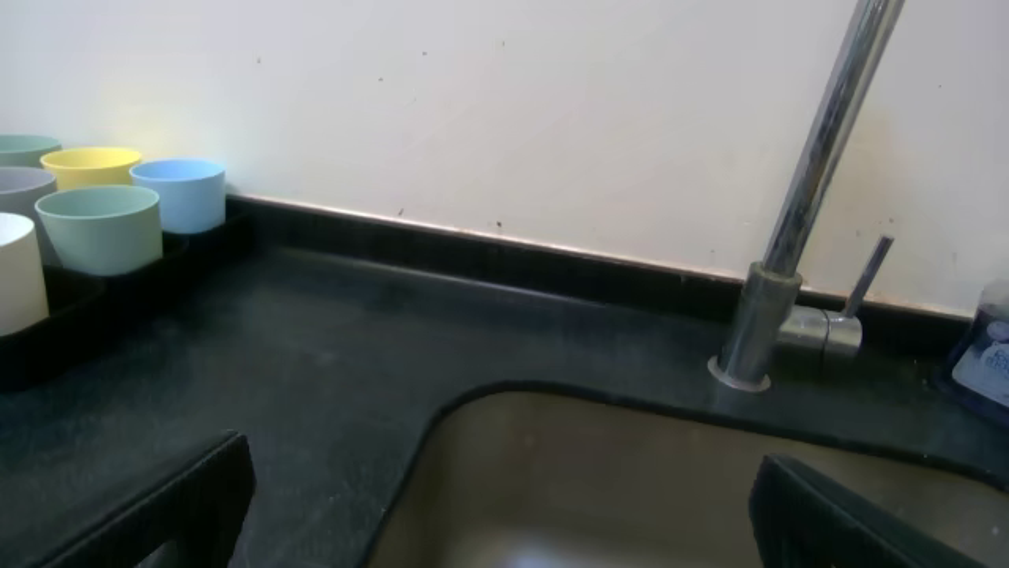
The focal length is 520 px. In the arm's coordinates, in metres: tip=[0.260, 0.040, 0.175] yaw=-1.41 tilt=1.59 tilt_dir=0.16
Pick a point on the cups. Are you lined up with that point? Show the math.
Cups: pixel (96, 226)
Where the gripper would land if lowered straight down: below the picture
Gap right in the picture ≈ -0.301 m
Gap up in the picture ≈ 0.282 m
Picture right, in the arm's axes = (cos(yaw), sin(yaw)) = (cos(-1.41), sin(-1.41)) = (0.160, -0.987)
Picture up, in the arm's axes = (-sin(yaw), cos(yaw)) = (0.987, 0.160)
Move = gap right · picture right + gap up · picture up = -0.301 · (0.160, -0.987) + 0.282 · (0.987, 0.160) = (0.230, 0.342) m
Goal = tip + move = (0.260, 0.040) + (0.230, 0.342) = (0.490, 0.382) m
Length of the move = √(0.230² + 0.342²) = 0.412 m
Lined up (within 0.02 m)? 0.412 ≥ 0.02, so no
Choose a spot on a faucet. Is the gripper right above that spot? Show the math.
Faucet: pixel (796, 221)
Where the gripper would land if lowered straight down: below the picture
Gap right in the picture ≈ 0.211 m
Gap up in the picture ≈ 0.279 m
Picture right, in the arm's axes = (cos(yaw), sin(yaw)) = (cos(-1.41), sin(-1.41)) = (0.160, -0.987)
Picture up, in the arm's axes = (-sin(yaw), cos(yaw)) = (0.987, 0.160)
Move = gap right · picture right + gap up · picture up = 0.211 · (0.160, -0.987) + 0.279 · (0.987, 0.160) = (0.309, -0.164) m
Goal = tip + move = (0.260, 0.040) + (0.309, -0.164) = (0.569, -0.124) m
Length of the move = √(0.309² + (-0.164)²) = 0.350 m
Lined up (within 0.02 m)? 0.350 ≥ 0.02, so no
